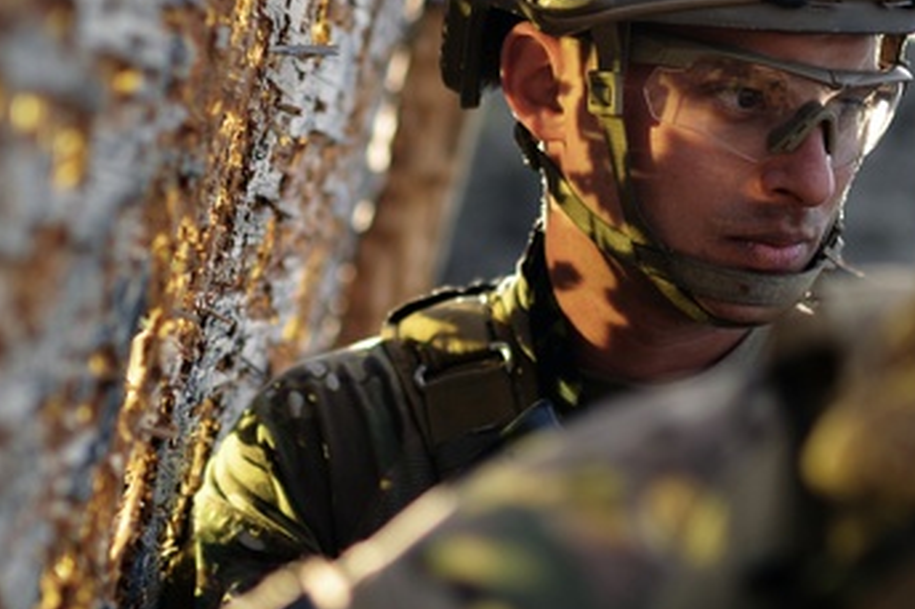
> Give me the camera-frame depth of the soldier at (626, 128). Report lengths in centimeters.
131.4 centimeters.
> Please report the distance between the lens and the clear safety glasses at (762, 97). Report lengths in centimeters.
130.3 centimeters.
